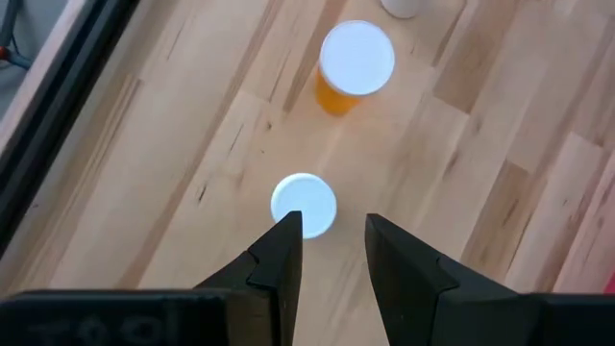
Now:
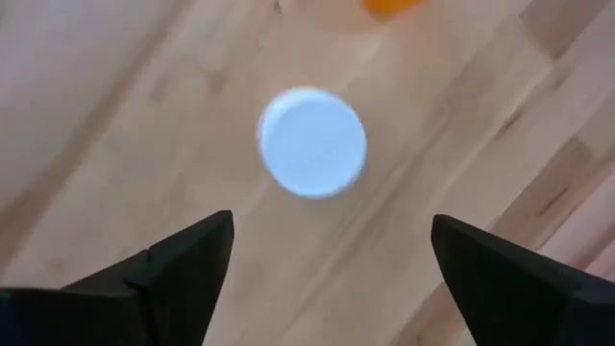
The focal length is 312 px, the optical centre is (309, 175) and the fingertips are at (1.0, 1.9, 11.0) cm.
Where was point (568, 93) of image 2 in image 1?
[488, 133]
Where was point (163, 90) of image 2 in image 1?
[204, 194]
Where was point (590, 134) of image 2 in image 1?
[518, 156]
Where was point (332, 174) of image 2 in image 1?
[319, 222]
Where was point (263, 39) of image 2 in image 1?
[264, 148]
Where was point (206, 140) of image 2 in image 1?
[236, 220]
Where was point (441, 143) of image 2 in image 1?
[406, 187]
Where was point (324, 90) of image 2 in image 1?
[306, 173]
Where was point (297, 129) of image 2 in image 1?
[291, 199]
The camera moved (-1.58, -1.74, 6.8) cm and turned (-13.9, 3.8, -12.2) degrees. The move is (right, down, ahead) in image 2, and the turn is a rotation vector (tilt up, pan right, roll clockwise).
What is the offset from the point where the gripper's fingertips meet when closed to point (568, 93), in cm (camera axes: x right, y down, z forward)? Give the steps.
Match in image 1: (488, 133)
Lens distortion: small
Corrected for the turn = (488, 133) rotated by (13.9, -3.8, 12.2) degrees = (482, 94)
Shift in x = 482 − 568 = -86 px
Pixels from centre = 482 − 309 = 173 px
Depth = (focal length × move right − pixels from centre × move ahead) ÷ shift = (312 × (-1.58) − 173 × 6.8) ÷ (-86) = (-492.96 − 1176.4) ÷ (-86) = -1669.36 ÷ (-86) = 19.4 cm
Right of the camera ≈ 16.3 cm
Down from the camera ≈ -5.1 cm
Offset = (right, down, depth) − fingertips = (16.3, -5.1, 19.4) − (1.0, 1.9, 11.0) = (15.3, -7.0, 8.4) cm
Would closing now pinch that exact spot? no
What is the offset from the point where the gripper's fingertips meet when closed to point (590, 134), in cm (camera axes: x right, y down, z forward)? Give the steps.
Match in image 1: (518, 156)
Lens distortion: small
Corrected for the turn = (518, 156) rotated by (13.9, -3.8, 12.2) degrees = (502, 123)
Shift in x = 502 − 590 = -88 px
Pixels from centre = 502 − 309 = 193 px
Depth = (focal length × move right − pixels from centre × move ahead) ÷ shift = (312 × (-1.58) − 193 × 6.8) ÷ (-88) = (-492.96 − 1312.4) ÷ (-88) = -1805.36 ÷ (-88) = 20.5 cm
Right of the camera ≈ 18.7 cm
Down from the camera ≈ -2.7 cm
Offset = (right, down, depth) − fingertips = (18.7, -2.7, 20.5) − (1.0, 1.9, 11.0) = (17.7, -4.6, 9.5) cm
Would closing now pinch that exact spot? no
